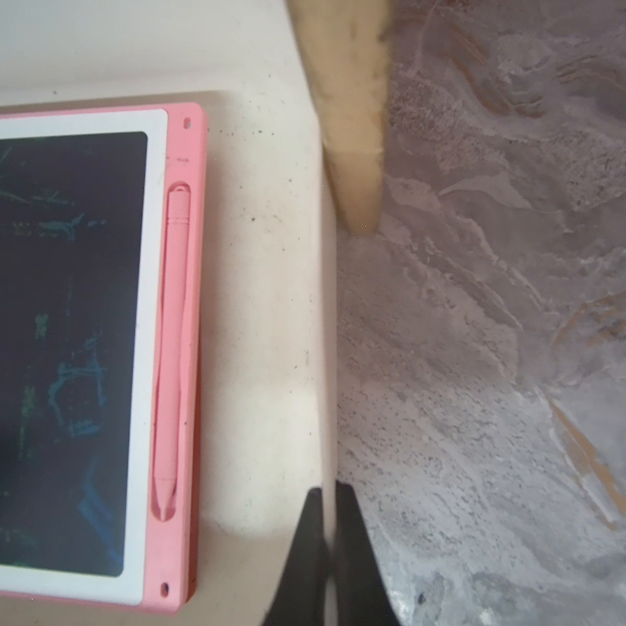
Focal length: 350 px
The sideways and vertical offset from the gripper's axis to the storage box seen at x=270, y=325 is 2.6 cm to the left and 1.1 cm up.
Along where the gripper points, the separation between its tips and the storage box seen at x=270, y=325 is 7.4 cm.
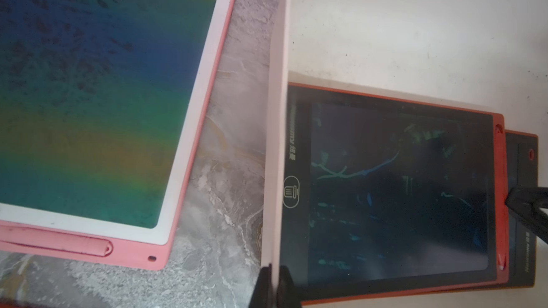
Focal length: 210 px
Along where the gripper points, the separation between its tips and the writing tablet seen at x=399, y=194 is 7.5 cm.
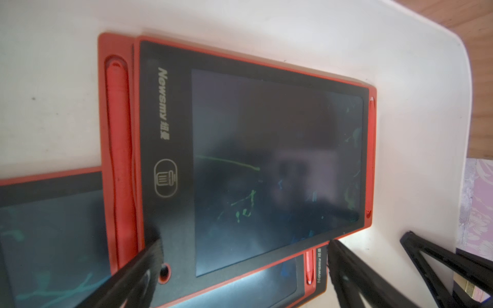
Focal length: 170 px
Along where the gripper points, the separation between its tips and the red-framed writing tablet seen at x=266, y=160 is 4.9 cm.
